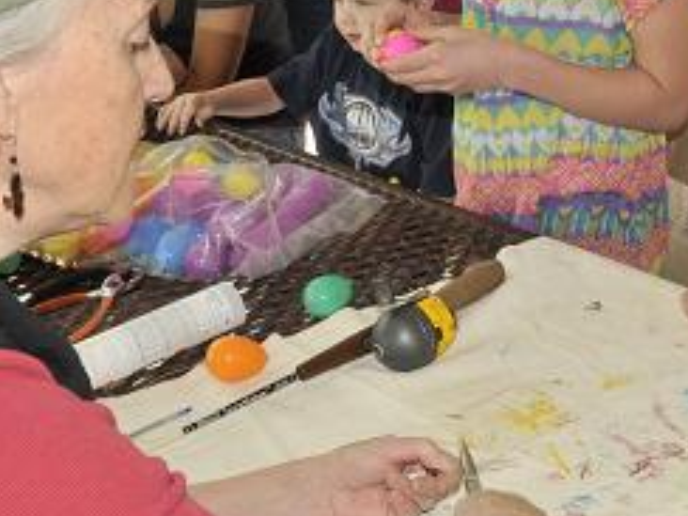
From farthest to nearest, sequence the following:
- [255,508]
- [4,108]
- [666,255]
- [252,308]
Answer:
[666,255] > [252,308] > [255,508] > [4,108]

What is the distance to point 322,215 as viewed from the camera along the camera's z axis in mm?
1952

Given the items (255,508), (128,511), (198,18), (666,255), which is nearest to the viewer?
(128,511)

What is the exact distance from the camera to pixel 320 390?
156cm

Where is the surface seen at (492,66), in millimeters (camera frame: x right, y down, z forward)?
(225, -290, 1897)

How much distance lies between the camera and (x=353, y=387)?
1.56 metres

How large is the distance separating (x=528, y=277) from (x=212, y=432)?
497mm

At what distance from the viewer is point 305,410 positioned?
153 centimetres

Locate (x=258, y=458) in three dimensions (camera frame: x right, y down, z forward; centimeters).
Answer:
(-10, 23, 145)

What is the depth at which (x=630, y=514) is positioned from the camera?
1.28m

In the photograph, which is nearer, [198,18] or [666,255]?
[666,255]

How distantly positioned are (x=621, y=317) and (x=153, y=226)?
715 mm

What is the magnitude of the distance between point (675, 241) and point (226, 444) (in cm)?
139

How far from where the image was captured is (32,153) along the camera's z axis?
1.07 metres

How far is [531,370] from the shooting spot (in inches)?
60.7

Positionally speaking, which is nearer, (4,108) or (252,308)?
(4,108)

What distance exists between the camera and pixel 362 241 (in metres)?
1.90

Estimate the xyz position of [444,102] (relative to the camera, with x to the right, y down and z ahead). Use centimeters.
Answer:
(20, -31, 250)

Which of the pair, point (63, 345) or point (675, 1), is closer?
point (63, 345)

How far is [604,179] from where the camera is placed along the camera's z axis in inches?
83.7

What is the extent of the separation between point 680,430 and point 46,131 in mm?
774

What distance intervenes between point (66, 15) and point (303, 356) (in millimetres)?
707

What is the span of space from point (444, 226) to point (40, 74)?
38.2 inches
